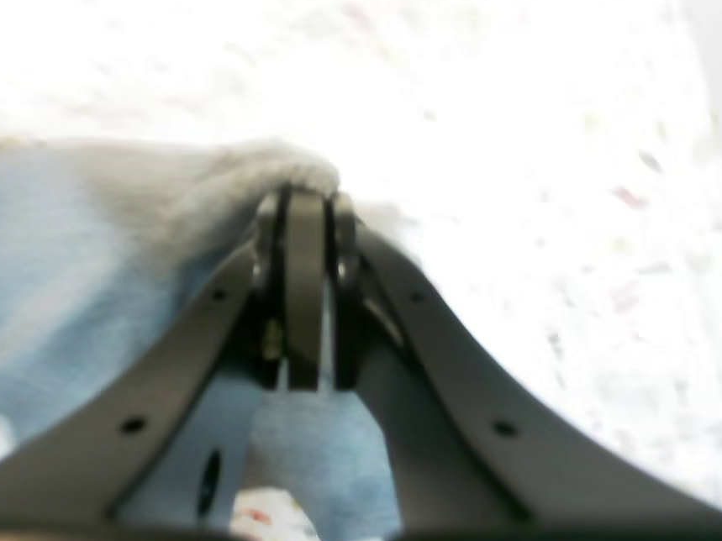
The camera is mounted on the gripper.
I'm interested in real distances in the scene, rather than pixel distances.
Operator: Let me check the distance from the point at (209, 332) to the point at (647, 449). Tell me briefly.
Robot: Looks like 28.3 cm.
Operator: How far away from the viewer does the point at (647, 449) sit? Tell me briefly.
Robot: About 27.1 cm.
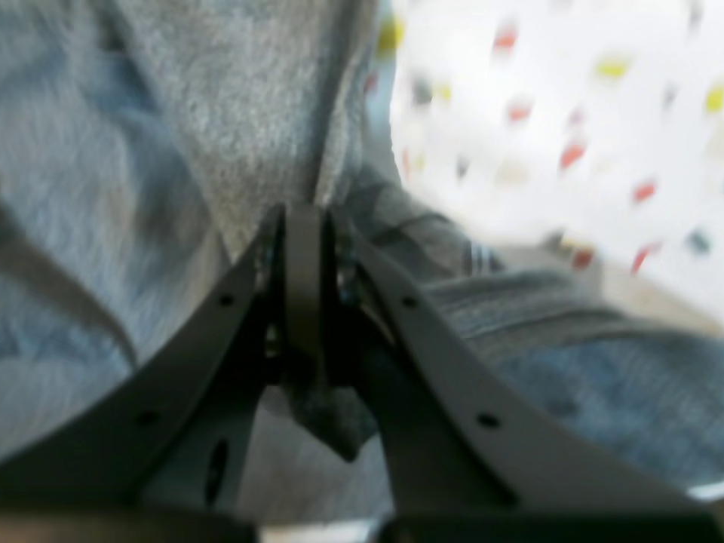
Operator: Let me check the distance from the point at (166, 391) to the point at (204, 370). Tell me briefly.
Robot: Looks like 0.7 cm.
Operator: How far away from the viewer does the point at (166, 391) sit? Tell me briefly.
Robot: About 5.9 cm.
